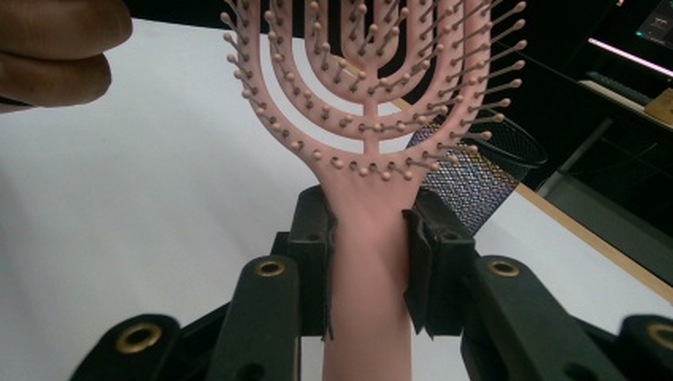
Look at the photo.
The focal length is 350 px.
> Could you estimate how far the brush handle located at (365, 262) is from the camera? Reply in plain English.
The brush handle located at (365, 262) sits about 3.4 inches away.
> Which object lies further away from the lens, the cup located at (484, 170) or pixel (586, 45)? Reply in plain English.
Pixel (586, 45) is farther.
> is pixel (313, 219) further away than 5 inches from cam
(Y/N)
N
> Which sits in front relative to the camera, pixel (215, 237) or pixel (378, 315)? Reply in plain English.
Pixel (378, 315) is closer.
